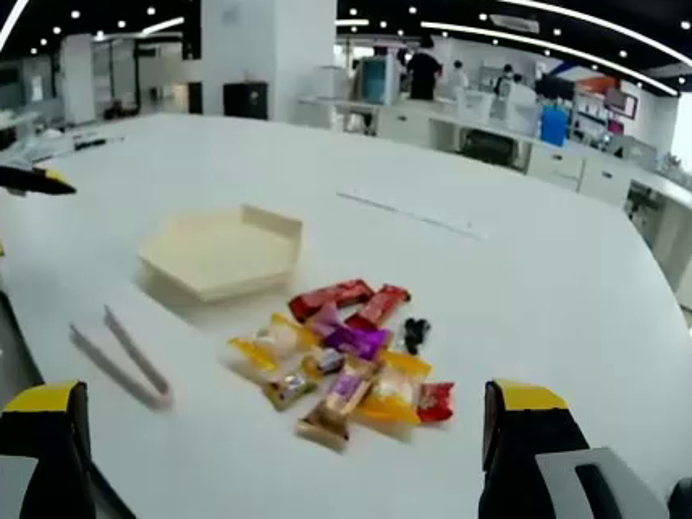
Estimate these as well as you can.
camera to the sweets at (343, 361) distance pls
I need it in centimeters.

29.0 cm

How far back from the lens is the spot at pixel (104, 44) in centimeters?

395.9 cm

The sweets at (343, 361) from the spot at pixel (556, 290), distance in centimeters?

35.1 cm

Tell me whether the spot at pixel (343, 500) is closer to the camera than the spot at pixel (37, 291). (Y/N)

Y

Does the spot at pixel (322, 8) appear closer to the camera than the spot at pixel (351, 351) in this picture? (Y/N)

N

